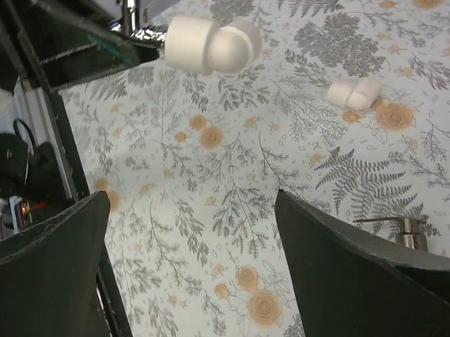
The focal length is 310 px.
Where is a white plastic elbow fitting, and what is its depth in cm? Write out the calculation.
Pixel: (201, 47)
Edges: (165, 42), (259, 50)
Apparent size = √((259 − 165)² + (50 − 42)²) = 94 px
True size ≈ 6.3 cm
Depth = focal length × true size ÷ apparent size = 310 × 6.3 ÷ 94 = 20.8 cm
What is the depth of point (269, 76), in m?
0.523
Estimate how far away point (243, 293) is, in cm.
40.0
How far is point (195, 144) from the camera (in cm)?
51.4
